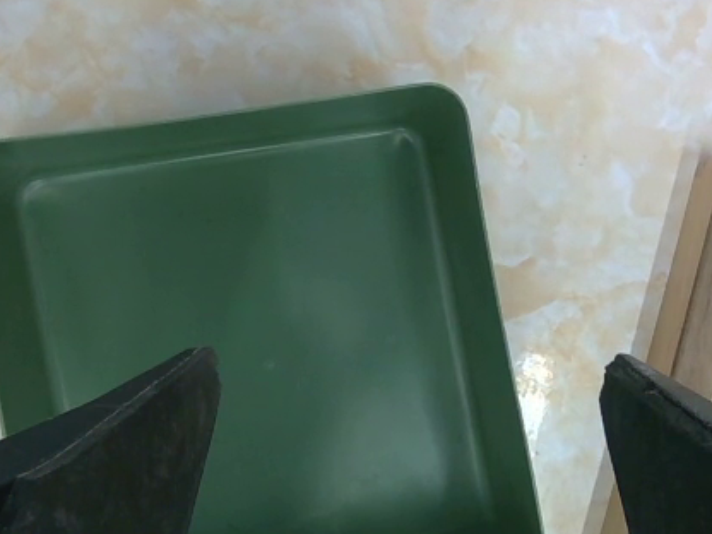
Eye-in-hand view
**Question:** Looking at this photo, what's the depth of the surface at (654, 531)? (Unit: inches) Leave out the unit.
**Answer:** 4.4

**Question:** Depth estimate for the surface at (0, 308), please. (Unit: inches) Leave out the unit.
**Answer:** 9.7

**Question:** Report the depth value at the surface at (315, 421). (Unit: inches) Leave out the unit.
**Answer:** 11.8

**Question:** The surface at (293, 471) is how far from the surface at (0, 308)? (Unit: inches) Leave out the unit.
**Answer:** 5.3

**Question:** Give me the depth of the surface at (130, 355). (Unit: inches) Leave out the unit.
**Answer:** 11.4

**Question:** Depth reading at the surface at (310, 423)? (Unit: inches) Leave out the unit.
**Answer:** 11.8

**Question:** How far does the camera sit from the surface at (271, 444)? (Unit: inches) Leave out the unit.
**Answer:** 11.7

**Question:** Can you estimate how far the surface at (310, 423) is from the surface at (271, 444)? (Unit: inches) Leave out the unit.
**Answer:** 0.8

